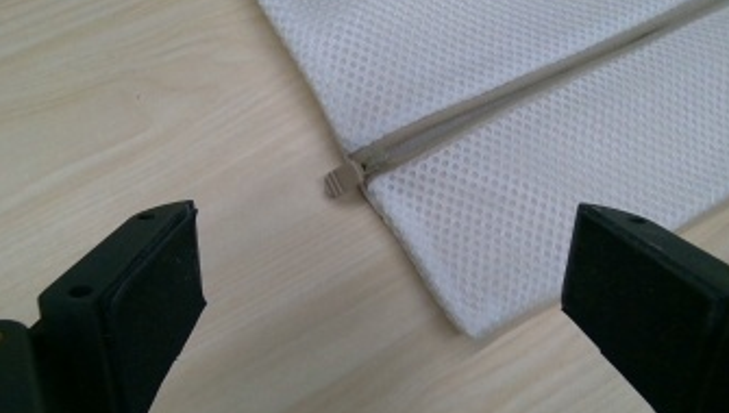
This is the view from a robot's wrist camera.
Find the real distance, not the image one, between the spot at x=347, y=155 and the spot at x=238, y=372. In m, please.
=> 0.09
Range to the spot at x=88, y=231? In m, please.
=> 0.17
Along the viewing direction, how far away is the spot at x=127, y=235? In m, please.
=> 0.08
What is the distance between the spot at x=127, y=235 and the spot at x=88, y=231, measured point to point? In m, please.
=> 0.11
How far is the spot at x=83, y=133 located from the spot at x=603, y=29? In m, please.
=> 0.24
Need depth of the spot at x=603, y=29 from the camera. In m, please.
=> 0.23
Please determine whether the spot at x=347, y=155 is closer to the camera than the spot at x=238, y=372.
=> No
